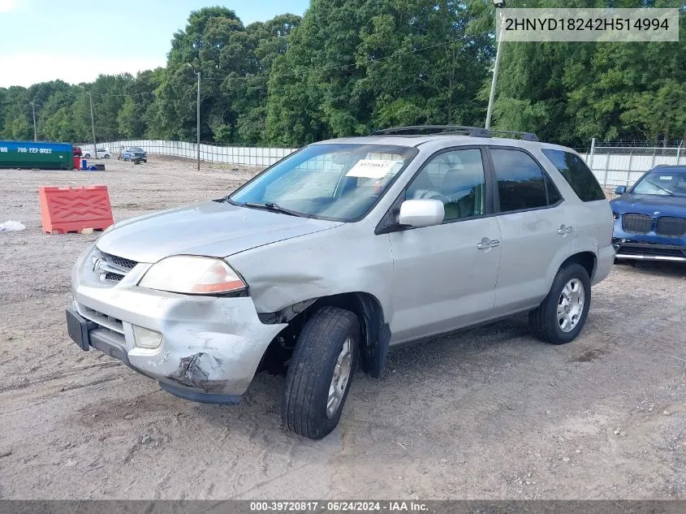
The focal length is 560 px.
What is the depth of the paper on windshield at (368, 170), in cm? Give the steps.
Edges: (346, 175), (397, 163)
Physical span ≈ 38.1 cm
Span in the image = √((397 − 346)² + (175 − 163)²) = 52 px
Distance from the camera = focal length × physical span ÷ span in the image = 560 × 38.1 ÷ 52 = 410.3 cm
